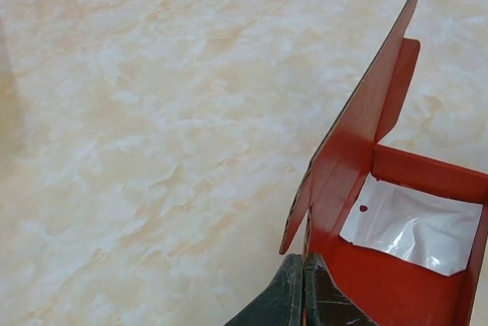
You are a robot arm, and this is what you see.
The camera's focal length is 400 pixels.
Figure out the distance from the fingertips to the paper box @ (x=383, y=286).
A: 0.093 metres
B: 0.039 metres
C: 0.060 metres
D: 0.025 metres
A

